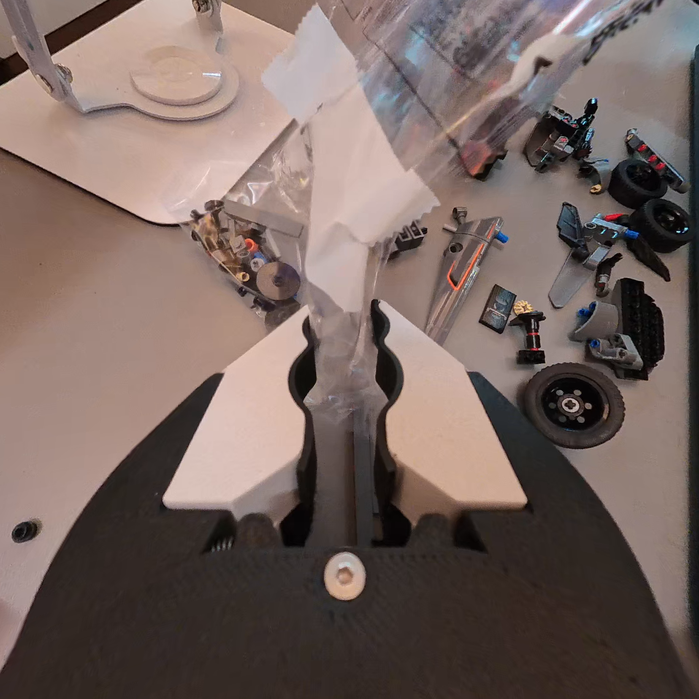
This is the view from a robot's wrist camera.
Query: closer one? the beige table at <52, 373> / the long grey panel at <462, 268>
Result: the beige table
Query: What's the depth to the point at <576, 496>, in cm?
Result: approx. 6.4 cm
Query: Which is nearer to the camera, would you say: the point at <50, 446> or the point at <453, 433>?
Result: the point at <453, 433>
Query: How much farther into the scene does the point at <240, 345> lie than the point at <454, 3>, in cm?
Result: approx. 12.5 cm
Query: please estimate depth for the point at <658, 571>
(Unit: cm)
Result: approx. 17.9 cm
